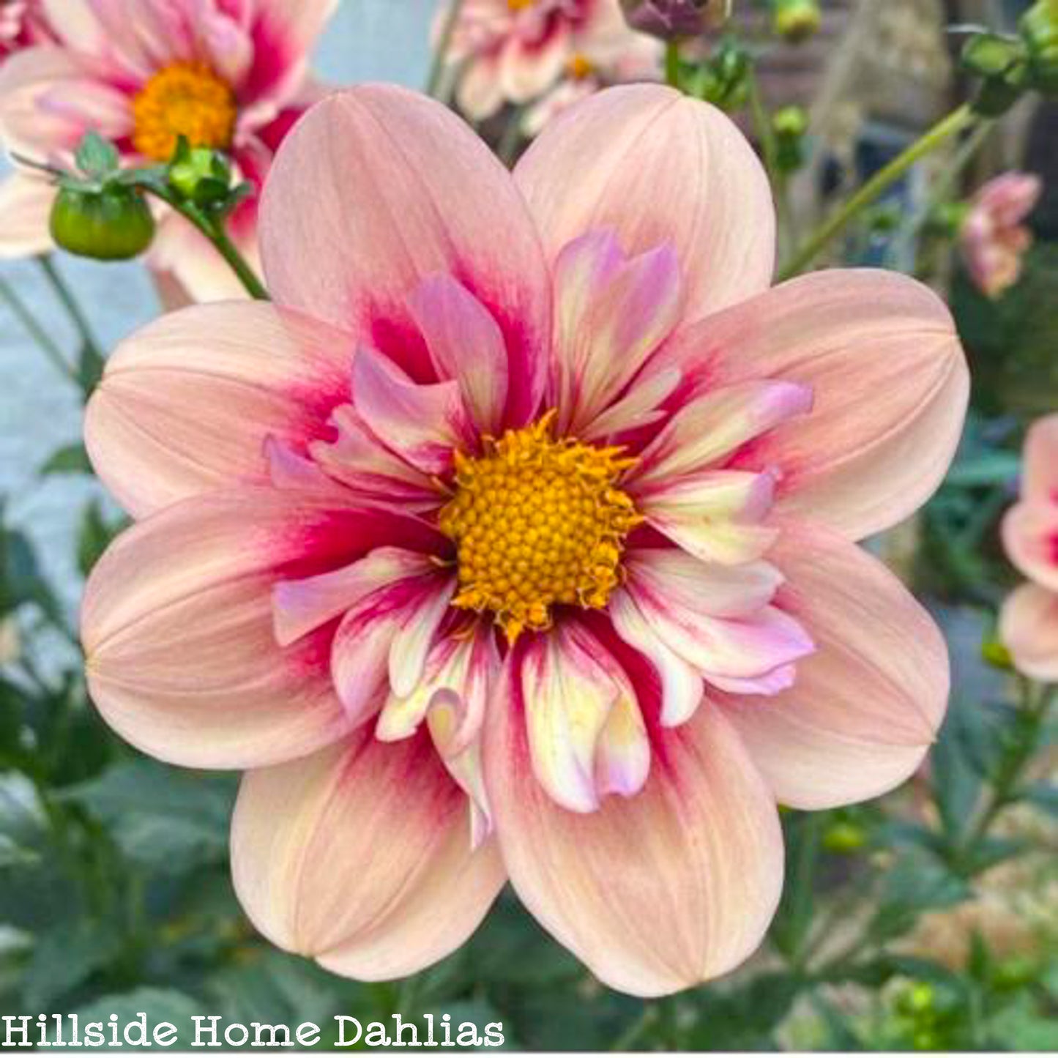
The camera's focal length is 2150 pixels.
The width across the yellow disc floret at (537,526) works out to 0.8 inches.
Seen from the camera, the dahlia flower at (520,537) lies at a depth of 9.7 inches.
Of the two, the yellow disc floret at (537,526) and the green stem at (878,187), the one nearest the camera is the yellow disc floret.
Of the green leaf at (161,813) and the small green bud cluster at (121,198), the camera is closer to the small green bud cluster.
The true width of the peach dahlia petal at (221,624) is 1.3 inches.
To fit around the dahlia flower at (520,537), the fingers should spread 3.8 inches.
